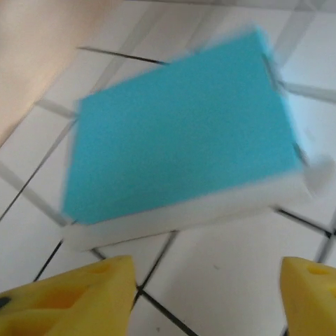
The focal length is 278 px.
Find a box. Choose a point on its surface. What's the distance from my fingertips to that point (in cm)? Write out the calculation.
Where the fingertips would meet: at (206, 270), depth ≈ 9.4 cm
Box: at (183, 133), depth ≈ 21.9 cm
Forward = object depth - fingertip depth = 21.9 - 9.4 = 12.5 cm
Right of the fingertips ≈ -1.7 cm
Down from the fingertips ≈ -6.3 cm
Straight-line distance = √(forward² + right² + down²) = √(12.5² + (-1.7)² + (-6.3)²) = 14.1 cm
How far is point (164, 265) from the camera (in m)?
0.207
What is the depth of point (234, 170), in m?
0.190
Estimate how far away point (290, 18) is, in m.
0.271
